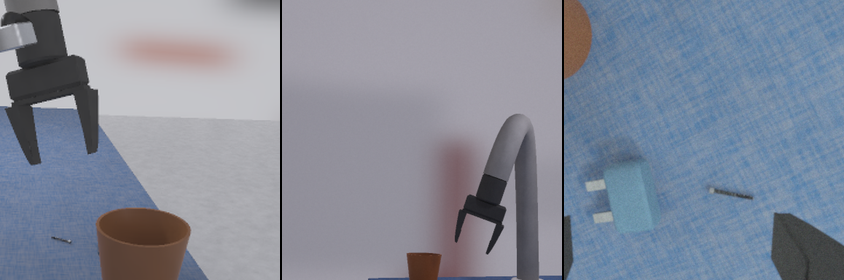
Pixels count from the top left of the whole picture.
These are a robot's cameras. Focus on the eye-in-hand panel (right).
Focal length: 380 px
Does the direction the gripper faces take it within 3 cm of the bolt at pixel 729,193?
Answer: No
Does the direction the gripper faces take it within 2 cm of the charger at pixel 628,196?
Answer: No
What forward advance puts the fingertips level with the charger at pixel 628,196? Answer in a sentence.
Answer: Moving straight along its axis, the tool tip reaches the level of the charger at pixel 628,196 after 10.1 cm.
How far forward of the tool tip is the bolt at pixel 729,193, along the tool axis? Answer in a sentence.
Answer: The fingertips would come level with the bolt at pixel 729,193 after a forward move of 9.9 cm.
